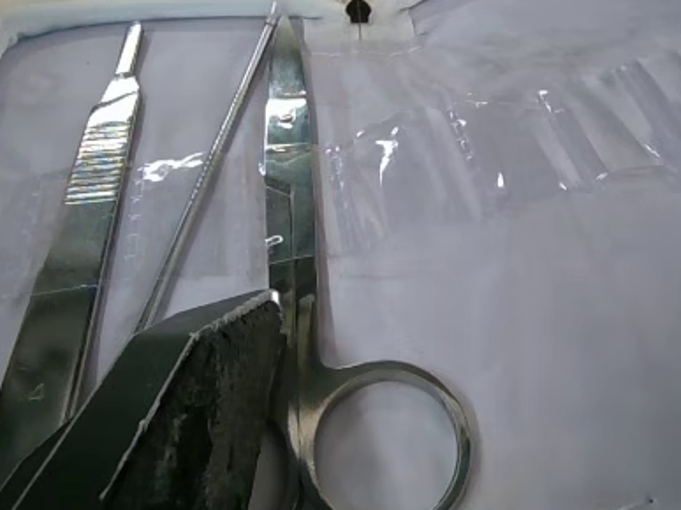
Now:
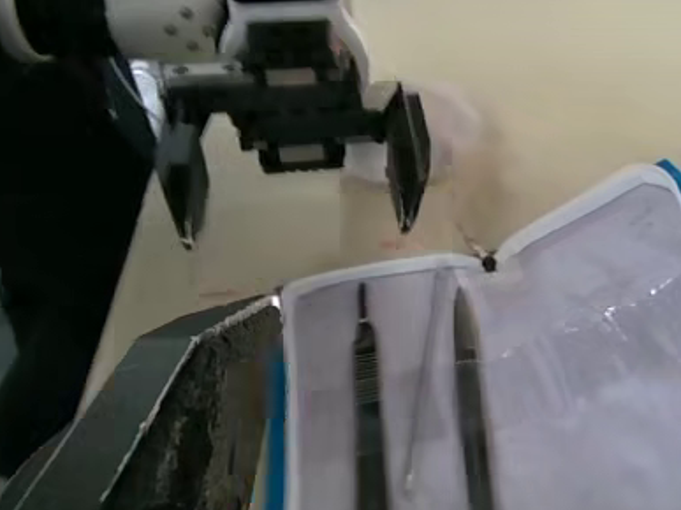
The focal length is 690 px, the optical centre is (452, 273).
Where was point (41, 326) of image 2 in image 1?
out of view
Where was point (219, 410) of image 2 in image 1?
on the gripper
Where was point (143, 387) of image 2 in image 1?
on the gripper
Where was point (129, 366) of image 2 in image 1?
on the gripper
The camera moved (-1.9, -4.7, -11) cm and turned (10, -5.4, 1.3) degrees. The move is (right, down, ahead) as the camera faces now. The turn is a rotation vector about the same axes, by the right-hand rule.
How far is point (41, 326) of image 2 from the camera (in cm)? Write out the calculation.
Match in image 1: out of view, so can't triangulate
Depth ≈ 78.3 cm
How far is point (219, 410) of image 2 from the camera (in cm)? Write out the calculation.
Match in image 1: it moves with the camera, so can't triangulate
Depth ≈ 7.5 cm
